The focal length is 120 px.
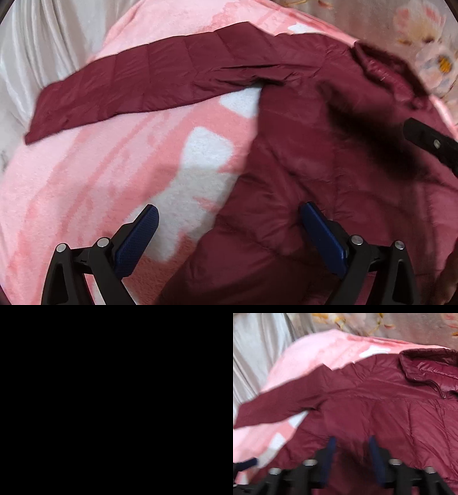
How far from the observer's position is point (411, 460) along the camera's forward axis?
12.9 cm

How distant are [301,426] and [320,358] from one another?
0.849 feet

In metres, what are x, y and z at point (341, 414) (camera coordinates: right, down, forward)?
(-0.006, 0.020, 0.225)

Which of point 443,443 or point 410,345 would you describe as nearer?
point 443,443

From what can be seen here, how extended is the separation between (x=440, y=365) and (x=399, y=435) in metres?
0.242

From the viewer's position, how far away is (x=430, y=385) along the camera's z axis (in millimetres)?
214

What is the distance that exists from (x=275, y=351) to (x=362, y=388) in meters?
0.503

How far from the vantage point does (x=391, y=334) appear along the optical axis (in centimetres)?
38.8

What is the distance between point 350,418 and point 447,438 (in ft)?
0.571

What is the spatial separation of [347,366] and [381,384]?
0.131 m

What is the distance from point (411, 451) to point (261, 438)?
0.328 metres

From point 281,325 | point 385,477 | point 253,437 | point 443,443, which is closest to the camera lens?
point 385,477

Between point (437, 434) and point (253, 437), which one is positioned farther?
point (253, 437)

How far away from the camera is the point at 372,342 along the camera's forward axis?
0.433m

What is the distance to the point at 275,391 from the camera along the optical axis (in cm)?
37.6

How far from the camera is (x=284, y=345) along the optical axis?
0.507 m

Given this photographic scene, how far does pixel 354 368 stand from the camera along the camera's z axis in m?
0.323

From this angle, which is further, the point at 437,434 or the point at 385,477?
the point at 437,434

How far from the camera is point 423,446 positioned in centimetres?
13.8

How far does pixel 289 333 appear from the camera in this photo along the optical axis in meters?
0.497

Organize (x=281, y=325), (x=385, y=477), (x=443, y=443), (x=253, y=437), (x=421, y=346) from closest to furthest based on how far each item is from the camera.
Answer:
(x=385, y=477) < (x=443, y=443) < (x=253, y=437) < (x=421, y=346) < (x=281, y=325)

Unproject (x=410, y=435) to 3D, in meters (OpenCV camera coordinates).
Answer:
(0.097, 0.046, 0.157)

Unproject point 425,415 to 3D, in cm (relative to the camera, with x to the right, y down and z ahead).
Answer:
(13.8, 1.8, 17.3)
